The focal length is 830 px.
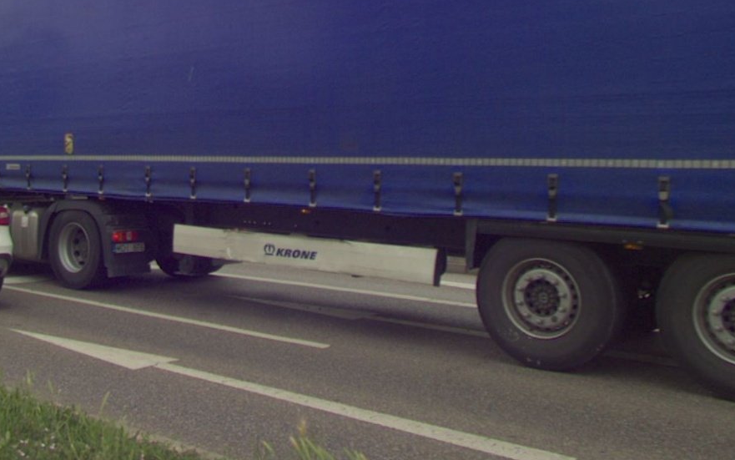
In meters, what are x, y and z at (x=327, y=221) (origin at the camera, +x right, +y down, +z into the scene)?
(-0.40, -0.07, 8.14)

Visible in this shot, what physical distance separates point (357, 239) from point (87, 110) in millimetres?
3754

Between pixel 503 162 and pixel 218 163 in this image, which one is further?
pixel 218 163

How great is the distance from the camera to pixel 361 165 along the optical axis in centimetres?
738

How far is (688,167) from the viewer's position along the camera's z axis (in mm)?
6070

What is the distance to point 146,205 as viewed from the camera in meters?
8.75

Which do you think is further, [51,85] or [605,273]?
[51,85]

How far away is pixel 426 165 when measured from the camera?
705 centimetres

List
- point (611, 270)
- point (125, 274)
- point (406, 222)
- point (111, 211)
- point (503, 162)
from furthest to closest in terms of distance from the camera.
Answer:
point (111, 211)
point (125, 274)
point (611, 270)
point (406, 222)
point (503, 162)

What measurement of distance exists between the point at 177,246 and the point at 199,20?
2424 mm

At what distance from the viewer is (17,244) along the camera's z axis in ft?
23.4

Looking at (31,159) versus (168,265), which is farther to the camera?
(31,159)

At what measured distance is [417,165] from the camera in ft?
23.3

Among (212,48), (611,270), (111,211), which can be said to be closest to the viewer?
(212,48)

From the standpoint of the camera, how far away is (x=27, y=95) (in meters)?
9.97

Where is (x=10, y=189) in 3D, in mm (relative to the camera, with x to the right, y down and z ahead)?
(-3336, -332, 7397)

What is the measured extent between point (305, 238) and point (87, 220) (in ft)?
10.2

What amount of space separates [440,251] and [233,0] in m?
3.13

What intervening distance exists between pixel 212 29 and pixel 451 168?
2.94 metres

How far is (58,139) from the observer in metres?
9.63

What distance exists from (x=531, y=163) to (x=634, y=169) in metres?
0.71

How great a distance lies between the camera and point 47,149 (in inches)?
386

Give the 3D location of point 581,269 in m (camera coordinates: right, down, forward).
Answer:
(2.07, 0.35, 8.98)
